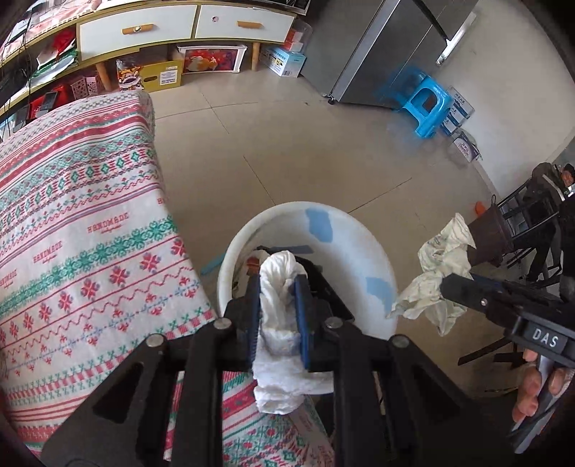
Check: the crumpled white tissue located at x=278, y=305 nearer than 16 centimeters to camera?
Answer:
Yes.
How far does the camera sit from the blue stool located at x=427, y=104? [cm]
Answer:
About 138.9 centimeters from the camera.
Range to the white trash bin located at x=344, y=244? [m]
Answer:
Roughly 0.262 meters from the viewpoint.
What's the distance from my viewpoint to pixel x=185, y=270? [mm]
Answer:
158 millimeters from the camera.
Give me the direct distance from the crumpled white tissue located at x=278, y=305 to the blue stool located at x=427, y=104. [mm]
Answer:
About 2142 millimeters apart.
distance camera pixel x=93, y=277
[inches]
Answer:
Around 4.8 inches.
